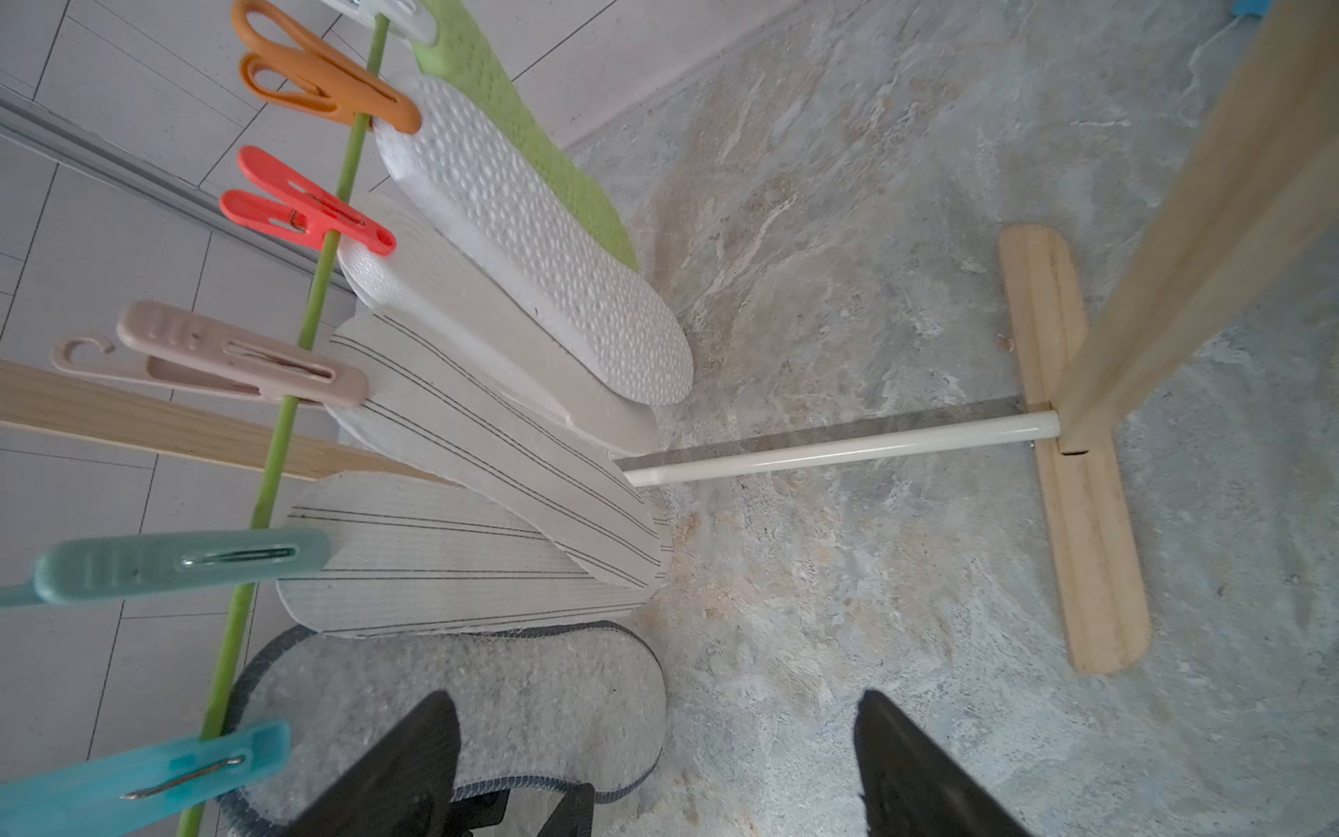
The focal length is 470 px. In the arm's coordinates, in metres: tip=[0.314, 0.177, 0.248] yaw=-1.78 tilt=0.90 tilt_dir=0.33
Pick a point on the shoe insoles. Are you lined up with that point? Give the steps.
Shoe insoles: at (508, 463)
Going straight down, the gripper lands at: (861, 630)
Gap right in the picture ≈ -0.130 m
Gap up in the picture ≈ 0.079 m
Picture right, in the arm's axes = (cos(yaw), sin(yaw)) = (cos(-1.78), sin(-1.78)) = (-0.208, -0.978)
Picture up, in the arm's axes = (-sin(yaw), cos(yaw)) = (0.978, -0.208)
Move = gap right · picture right + gap up · picture up = -0.130 · (-0.208, -0.978) + 0.079 · (0.978, -0.208) = (0.104, 0.111) m
New position = tip + move = (0.314, 0.177) + (0.104, 0.111) = (0.418, 0.288) m
Distance to move = √(0.104² + 0.111²) = 0.152 m
Lined up (within 0.02 m)? 0.152 ≥ 0.02, so no
